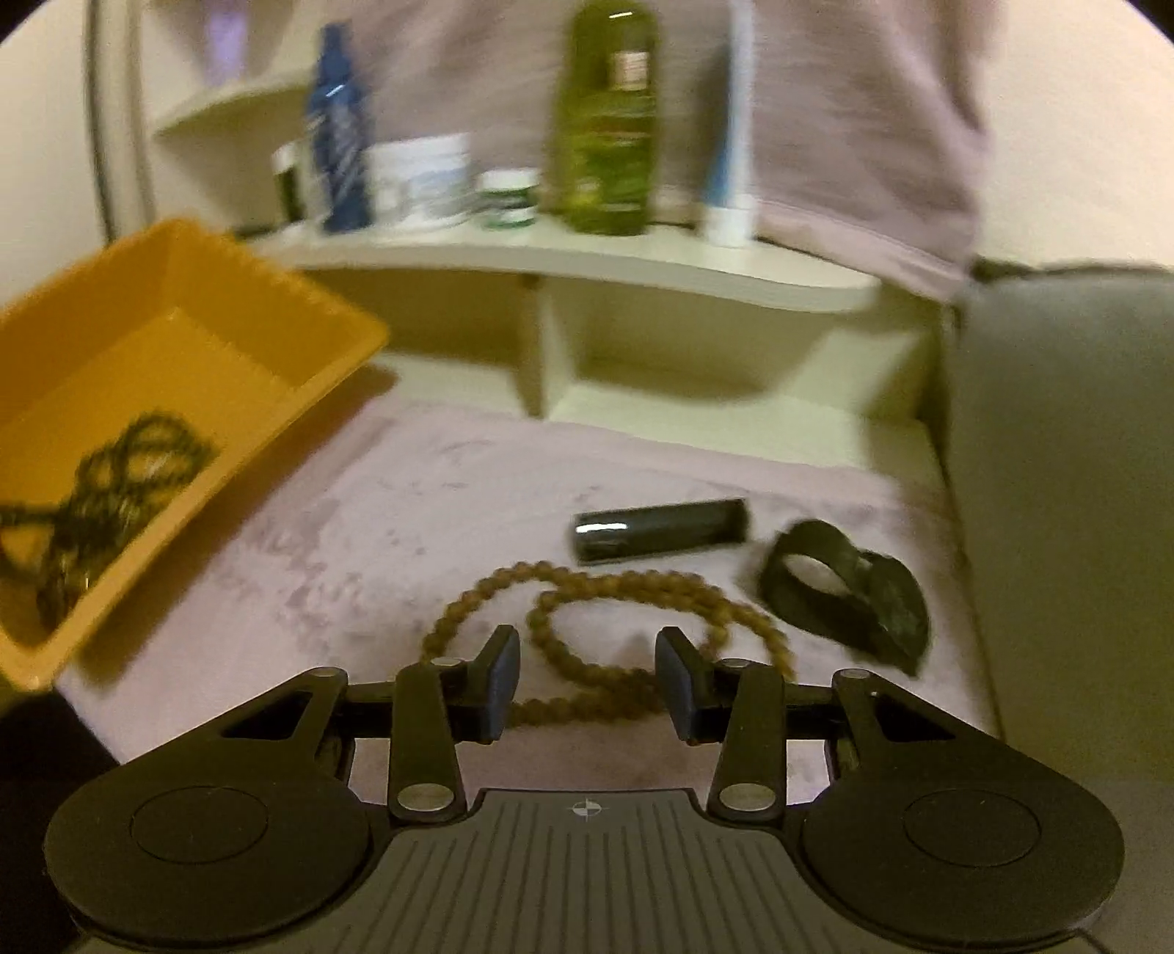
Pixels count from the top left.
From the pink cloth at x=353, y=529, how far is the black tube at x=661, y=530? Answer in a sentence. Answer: Measured point to point, the pink cloth and the black tube are 5.3 in apart.
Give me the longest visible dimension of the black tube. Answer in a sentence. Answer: Tip to tip, the black tube measures about 2.9 in.
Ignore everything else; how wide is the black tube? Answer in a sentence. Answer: Edge to edge, the black tube spans 0.8 in.
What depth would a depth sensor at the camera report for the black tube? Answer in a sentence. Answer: The black tube appears at a camera distance of 8.6 in.
